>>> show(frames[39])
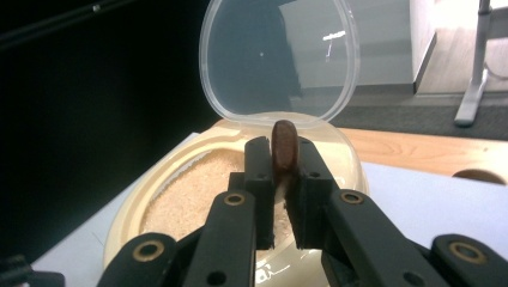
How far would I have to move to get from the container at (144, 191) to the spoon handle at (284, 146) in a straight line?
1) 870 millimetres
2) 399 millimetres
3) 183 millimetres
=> 3
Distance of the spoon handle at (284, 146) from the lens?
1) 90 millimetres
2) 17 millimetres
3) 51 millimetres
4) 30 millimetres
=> 1
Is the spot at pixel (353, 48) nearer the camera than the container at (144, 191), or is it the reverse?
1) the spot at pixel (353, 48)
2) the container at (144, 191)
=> 1
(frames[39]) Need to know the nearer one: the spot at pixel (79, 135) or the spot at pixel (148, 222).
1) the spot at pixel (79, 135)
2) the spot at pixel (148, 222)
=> 2
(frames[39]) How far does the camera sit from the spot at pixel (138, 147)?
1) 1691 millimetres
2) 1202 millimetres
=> 2
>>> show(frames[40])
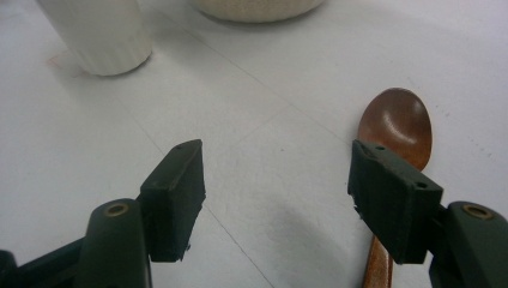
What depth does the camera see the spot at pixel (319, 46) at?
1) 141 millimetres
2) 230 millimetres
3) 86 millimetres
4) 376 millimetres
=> 2
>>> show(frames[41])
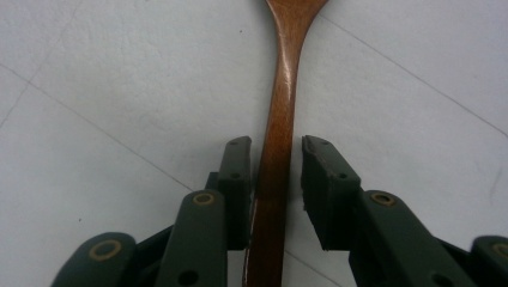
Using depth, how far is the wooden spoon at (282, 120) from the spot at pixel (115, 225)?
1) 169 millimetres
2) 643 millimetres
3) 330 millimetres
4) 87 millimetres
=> 4
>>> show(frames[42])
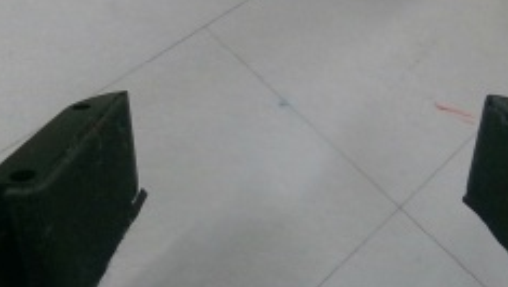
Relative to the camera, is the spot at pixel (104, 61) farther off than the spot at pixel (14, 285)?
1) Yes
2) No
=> 1
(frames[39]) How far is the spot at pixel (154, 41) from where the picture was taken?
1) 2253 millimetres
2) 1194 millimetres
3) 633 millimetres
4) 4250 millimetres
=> 2
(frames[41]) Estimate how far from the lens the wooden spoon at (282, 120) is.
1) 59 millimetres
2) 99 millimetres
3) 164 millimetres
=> 2
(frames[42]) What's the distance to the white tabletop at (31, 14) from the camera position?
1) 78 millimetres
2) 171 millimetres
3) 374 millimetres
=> 2
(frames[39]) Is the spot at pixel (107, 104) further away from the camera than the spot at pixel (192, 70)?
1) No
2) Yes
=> 1
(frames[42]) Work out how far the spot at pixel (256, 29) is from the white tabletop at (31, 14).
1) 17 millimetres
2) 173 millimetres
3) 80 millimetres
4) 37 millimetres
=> 3
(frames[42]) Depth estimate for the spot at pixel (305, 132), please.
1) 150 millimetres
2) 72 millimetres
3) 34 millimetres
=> 1
